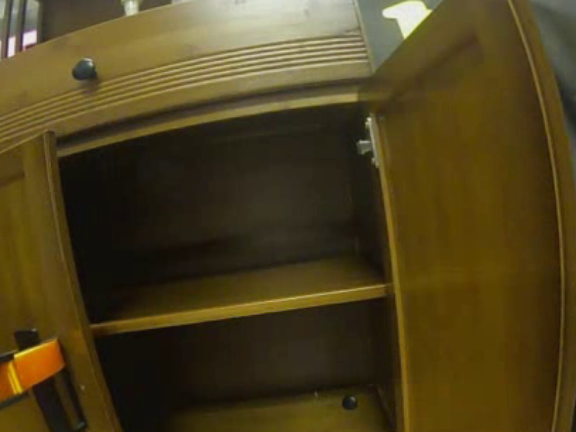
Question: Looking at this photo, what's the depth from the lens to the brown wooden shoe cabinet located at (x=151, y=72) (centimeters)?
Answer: 43.5

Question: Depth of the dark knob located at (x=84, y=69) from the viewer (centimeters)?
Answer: 41.7

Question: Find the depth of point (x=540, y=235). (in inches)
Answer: 6.6

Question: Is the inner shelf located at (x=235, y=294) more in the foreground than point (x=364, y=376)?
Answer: yes

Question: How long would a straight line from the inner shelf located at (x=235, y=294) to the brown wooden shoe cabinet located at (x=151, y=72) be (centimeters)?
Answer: 29.6

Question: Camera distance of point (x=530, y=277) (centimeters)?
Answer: 17.7

